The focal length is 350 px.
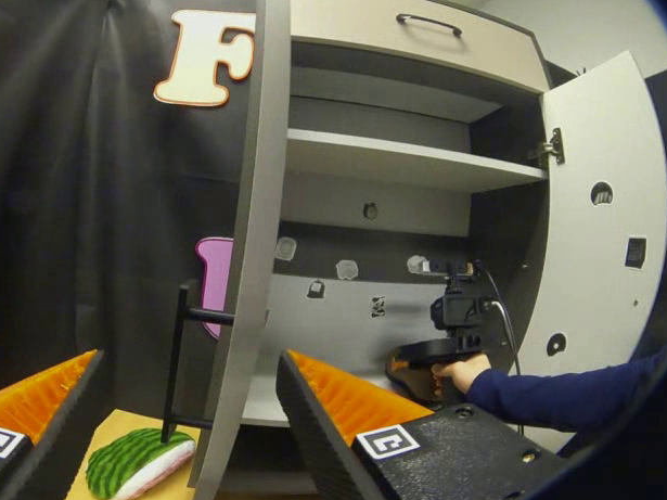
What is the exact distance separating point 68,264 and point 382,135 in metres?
0.726

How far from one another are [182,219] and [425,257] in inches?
20.86

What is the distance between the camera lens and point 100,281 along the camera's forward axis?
0.615 m

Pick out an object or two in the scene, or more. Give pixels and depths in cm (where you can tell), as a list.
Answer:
- black stand (178,361)
- handle (428,23): 42.6 cm

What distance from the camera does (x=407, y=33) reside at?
41.8 cm

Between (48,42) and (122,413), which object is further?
(122,413)

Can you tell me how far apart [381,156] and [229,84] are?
1.353ft

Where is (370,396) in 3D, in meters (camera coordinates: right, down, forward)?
(0.018, 0.059, 0.117)

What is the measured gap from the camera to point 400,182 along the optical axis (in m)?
0.684

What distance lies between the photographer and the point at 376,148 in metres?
0.442

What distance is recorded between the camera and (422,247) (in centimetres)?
73.7

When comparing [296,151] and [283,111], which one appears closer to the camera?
[283,111]

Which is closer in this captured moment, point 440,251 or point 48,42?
point 48,42

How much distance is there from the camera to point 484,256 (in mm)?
690

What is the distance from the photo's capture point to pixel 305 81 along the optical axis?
0.546m

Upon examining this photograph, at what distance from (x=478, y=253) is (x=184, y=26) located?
0.887 metres

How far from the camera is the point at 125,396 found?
713mm

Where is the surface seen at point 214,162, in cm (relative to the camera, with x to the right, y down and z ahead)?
(-24.1, -20.7, 66.3)
